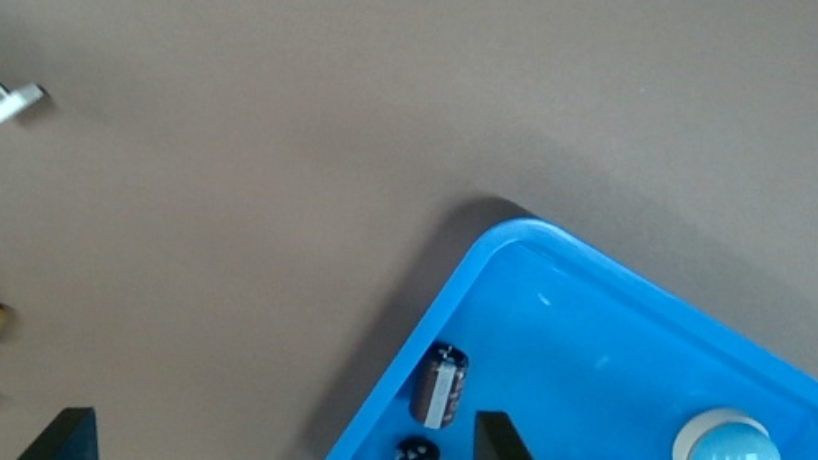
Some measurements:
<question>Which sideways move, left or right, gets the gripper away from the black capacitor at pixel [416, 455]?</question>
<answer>left</answer>
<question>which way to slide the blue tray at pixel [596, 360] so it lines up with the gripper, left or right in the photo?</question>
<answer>left</answer>
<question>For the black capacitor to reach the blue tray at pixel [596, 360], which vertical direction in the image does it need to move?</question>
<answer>up</answer>
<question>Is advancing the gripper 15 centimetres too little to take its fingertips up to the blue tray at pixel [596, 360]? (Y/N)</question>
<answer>Y</answer>
